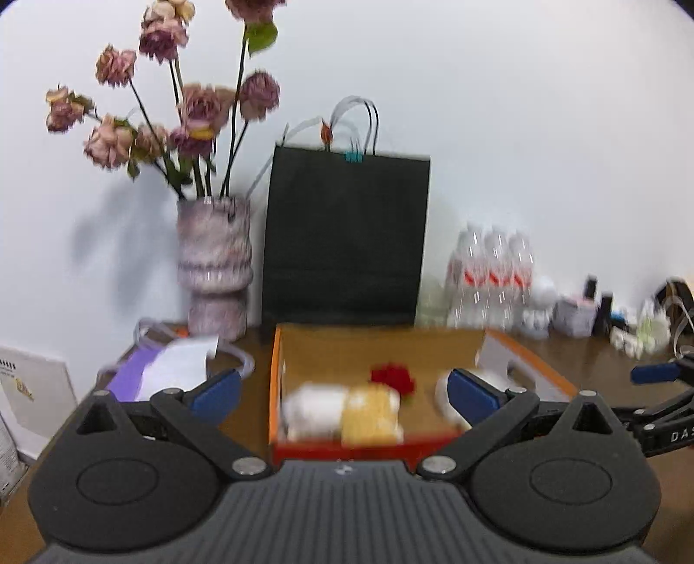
How far does the camera sit from the orange-red cardboard box near (x=359, y=449)? Give it in mm. A rough figure will do.

226

How far away does point (x=502, y=182) sit from the point where this was shot? Give it in mm. A rough figure will do.

610

Which one is more in the foreground, the black paper bag near (x=347, y=234) or the red pompom near (x=392, y=377)?

red pompom

How far from the camera would you say point (x=347, y=143) is? Give it in mm. A rough figure will do.

558

Work out how far point (x=381, y=423) is from the camera's viewpoint. Give it in mm. A rough figure will do.

278

What distance separates the black paper bag near (x=347, y=234) from the red pompom near (x=392, y=377)? Give it in mm. A rough figure will do.

229

Farther one, point (x=490, y=318) or point (x=123, y=250)?

point (x=490, y=318)

